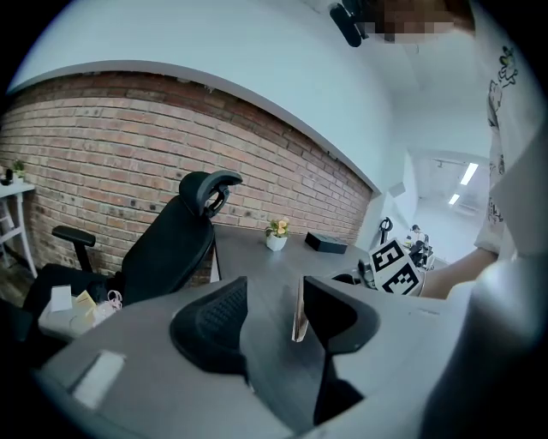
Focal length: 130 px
1. Tell me if point (246, 326) is nearer to the camera than 400 millimetres. Write 1 for yes and 0 for no.
1
2. Tell me the distance from the viewpoint to point (232, 189). (Unit: millimeters)
The depth is 652 millimetres.
3. What's the range from the camera to point (358, 124)? (Unit: millimeters)
Approximately 787 millimetres.
4. How far away from the viewer does point (376, 145) sit? (Unit: millimeters)
Point (376, 145) sits about 990 millimetres away.
5. depth check: point (310, 196) vs point (284, 102), which is farther
Point (310, 196) is the more distant one.
6. How far is point (324, 205) from me, looking through this camera? (Unit: millimeters)
I'd estimate 1028 millimetres.
